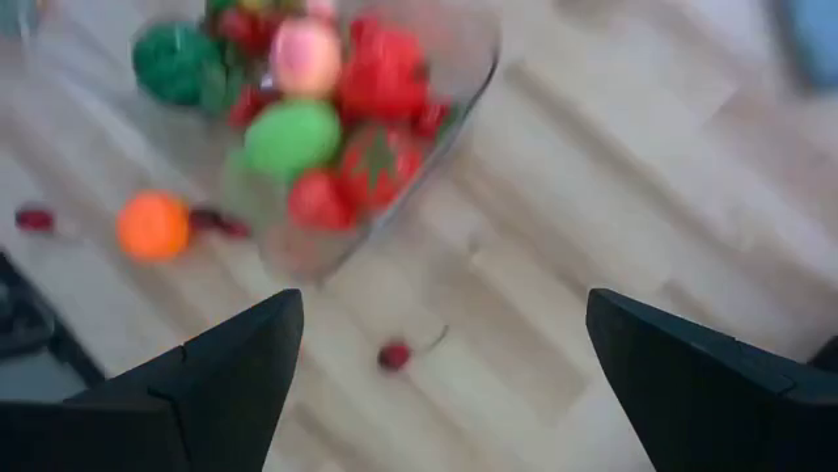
Prompt: which direction should the robot hand go, and how much, to face the stray cherry at (393, 355) straight on
Response: 2.8 cm left and 12.9 cm down.

Prompt: Tell me the along-axis distance from the gripper's tips to the stray cherry at (393, 355).
Response: 15.6 cm.

